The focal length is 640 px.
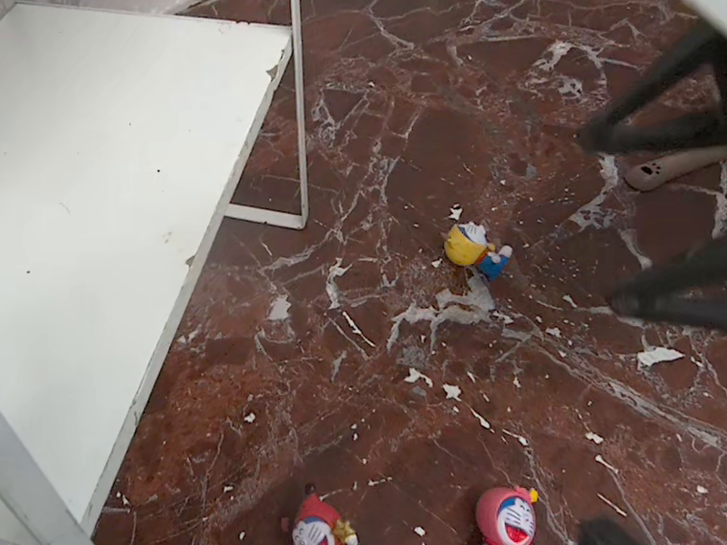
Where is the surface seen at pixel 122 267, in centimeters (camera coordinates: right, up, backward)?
(-10.6, 0.2, -26.9)

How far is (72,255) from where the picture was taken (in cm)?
27.1

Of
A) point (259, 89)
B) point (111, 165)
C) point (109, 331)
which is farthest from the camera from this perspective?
point (259, 89)

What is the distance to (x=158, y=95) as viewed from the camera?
337 mm

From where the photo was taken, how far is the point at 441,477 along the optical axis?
0.398 metres

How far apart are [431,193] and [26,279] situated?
0.338 m

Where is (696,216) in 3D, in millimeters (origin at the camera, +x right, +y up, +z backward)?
(240, 43, -524)

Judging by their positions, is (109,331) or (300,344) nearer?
(109,331)

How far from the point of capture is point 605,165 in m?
0.552

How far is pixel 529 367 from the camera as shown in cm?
44.4

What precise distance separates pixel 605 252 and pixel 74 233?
37.5 centimetres

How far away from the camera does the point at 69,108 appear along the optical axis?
329mm

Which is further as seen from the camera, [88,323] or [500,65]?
[500,65]

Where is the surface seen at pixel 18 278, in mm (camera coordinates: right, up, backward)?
(-151, -3, -263)

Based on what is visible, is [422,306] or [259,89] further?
[422,306]

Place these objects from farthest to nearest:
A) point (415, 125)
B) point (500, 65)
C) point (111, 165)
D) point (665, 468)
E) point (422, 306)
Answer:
1. point (500, 65)
2. point (415, 125)
3. point (422, 306)
4. point (665, 468)
5. point (111, 165)

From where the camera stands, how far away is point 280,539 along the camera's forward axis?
37.2 centimetres

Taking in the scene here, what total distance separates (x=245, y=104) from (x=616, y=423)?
0.923ft

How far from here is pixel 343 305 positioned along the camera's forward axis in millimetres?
463

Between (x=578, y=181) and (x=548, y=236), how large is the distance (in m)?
0.064

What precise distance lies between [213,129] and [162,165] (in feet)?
0.114

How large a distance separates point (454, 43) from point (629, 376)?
0.349 meters

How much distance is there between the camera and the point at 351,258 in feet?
1.599
